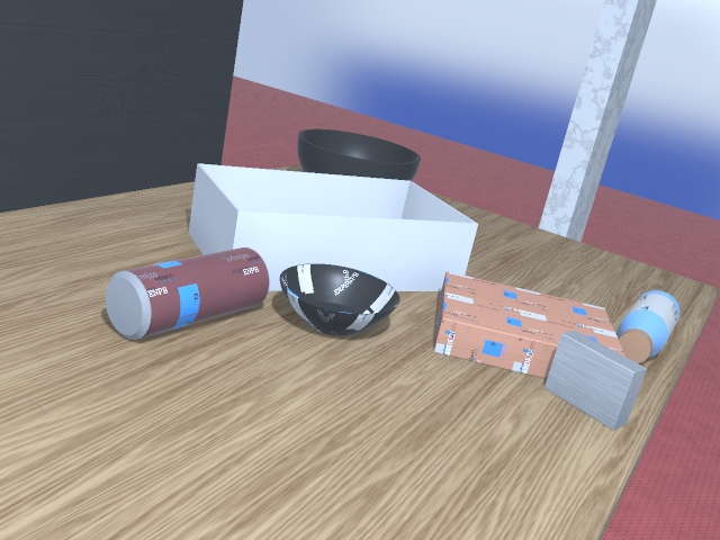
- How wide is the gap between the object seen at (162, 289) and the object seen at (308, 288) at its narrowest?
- 0.8 centimeters
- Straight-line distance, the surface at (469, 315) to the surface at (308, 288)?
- 14.9 centimeters
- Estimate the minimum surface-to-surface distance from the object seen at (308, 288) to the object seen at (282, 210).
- 1.6 centimeters
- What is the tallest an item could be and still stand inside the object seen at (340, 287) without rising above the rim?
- 2.9 centimeters
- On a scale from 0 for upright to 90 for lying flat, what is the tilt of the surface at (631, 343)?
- 0°
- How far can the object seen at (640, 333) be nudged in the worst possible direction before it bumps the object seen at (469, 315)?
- 0.5 centimeters
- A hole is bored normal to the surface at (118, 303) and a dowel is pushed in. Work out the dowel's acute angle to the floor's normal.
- 90°
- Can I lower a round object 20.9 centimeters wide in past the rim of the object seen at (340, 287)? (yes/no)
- no
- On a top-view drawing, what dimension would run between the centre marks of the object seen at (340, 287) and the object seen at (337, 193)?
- 15.4 centimeters
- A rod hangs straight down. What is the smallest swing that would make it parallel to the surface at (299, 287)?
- 41°
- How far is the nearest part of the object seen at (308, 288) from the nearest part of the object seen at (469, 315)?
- 3.9 centimeters
